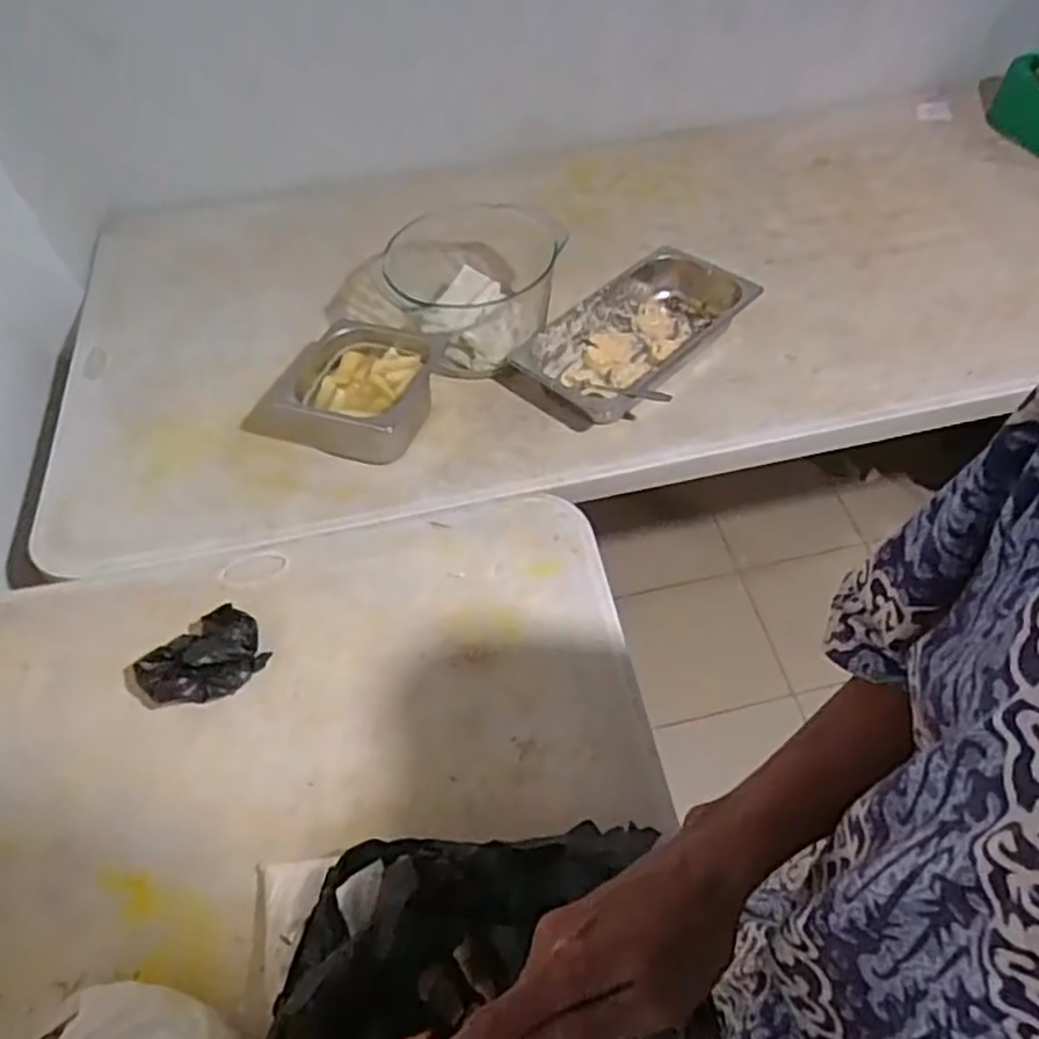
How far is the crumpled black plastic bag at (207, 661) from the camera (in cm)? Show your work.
Opposite edges: (143, 704), (258, 626)
True size: about 14.0 cm
Apparent size = sqrt((258 - 143)^2 + (704 - 626)^2) = 139 px
Focal length: about 770 px
Depth = focal length * true size / apparent size = 770 * 14.0 / 139 = 77.6 cm
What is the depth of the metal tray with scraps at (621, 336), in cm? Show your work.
Opposite edges: (557, 397), (734, 273)
True size: about 29.2 cm
Apparent size = sqrt((734 - 557)^2 + (397 - 273)^2) = 216 px
Depth = focal length * true size / apparent size = 770 * 29.2 / 216 = 104.1 cm
